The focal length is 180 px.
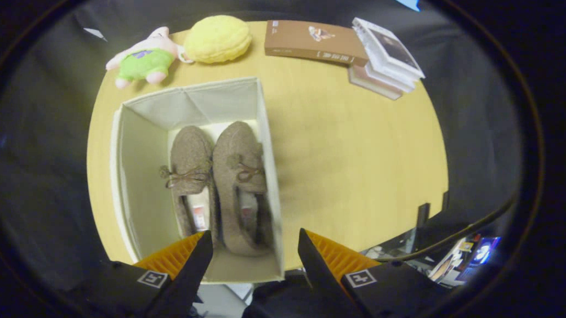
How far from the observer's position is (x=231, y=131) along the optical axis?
26.0cm

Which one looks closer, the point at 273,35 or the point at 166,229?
the point at 166,229

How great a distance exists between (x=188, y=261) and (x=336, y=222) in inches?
12.91

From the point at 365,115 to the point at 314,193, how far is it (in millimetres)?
255

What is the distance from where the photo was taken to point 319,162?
366 mm

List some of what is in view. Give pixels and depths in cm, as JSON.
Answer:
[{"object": "yellow plush cushion", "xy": [218, 39], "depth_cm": 27.8}, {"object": "pink-and-green plush toy", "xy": [147, 57], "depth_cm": 24.7}, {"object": "brown book", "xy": [315, 43], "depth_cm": 35.3}, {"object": "open cream fabric storage box", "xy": [141, 171], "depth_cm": 20.9}, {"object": "yellow wooden table", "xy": [355, 160], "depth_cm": 37.9}]

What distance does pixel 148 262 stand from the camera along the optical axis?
0.068m

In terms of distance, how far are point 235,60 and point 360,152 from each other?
38.9 centimetres

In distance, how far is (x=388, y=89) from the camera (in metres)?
0.402

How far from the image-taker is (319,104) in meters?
0.386

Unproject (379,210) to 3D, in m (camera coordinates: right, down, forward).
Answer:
(0.231, 0.133, 0.366)

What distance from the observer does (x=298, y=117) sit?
1.218 ft

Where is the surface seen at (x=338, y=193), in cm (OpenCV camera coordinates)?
(11.7, 8.1, 36.1)

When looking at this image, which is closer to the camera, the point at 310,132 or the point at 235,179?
the point at 235,179

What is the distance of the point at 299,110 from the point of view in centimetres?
37.5

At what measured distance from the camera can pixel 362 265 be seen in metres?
0.082

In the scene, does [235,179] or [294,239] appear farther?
[294,239]

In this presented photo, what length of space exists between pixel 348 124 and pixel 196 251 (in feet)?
1.308
